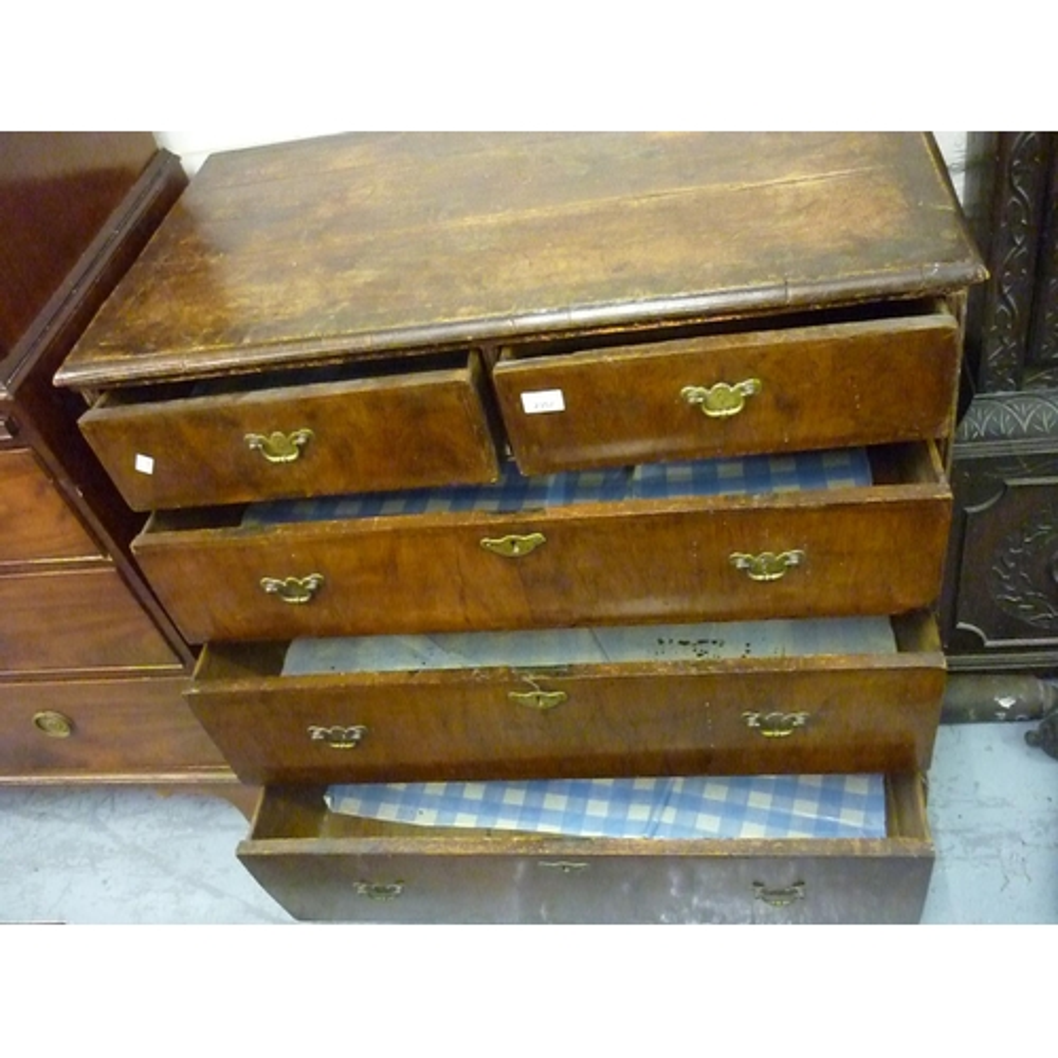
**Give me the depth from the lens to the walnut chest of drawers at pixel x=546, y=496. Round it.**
Approx. 1.9 m

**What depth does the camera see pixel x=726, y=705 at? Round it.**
Approx. 1.8 m

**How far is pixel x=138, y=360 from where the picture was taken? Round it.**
Approx. 1.7 m

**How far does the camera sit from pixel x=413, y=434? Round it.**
Approx. 1.7 m

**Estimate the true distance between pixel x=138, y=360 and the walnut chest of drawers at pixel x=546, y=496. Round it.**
Approx. 0.5 m

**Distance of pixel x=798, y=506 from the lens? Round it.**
Approx. 1.7 m

